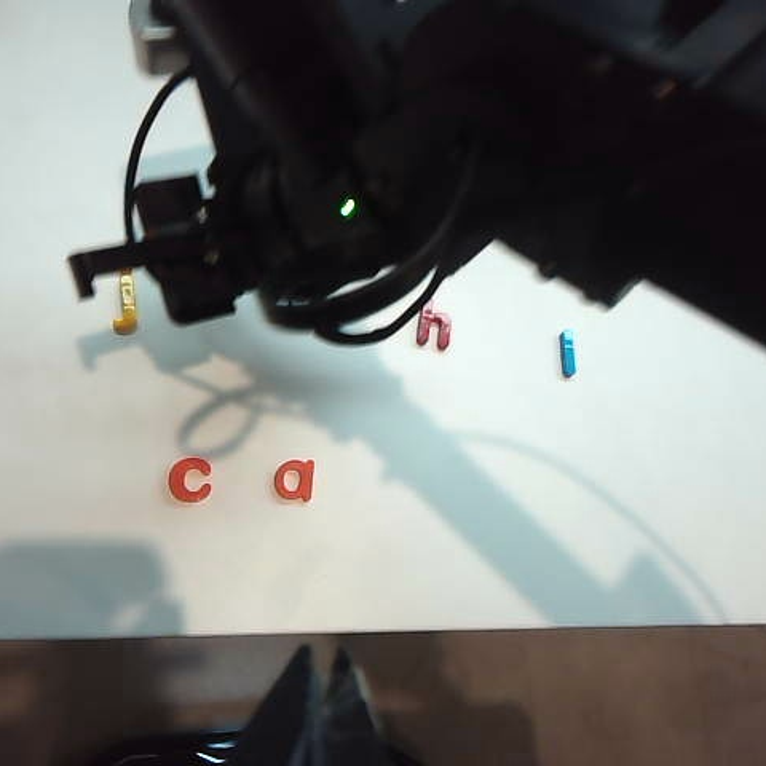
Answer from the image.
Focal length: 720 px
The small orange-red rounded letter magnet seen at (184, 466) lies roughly 32.2 centimetres from the fingertips.
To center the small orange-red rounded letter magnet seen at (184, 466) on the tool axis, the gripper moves 10.8 centimetres to the left and 15.4 centimetres down.
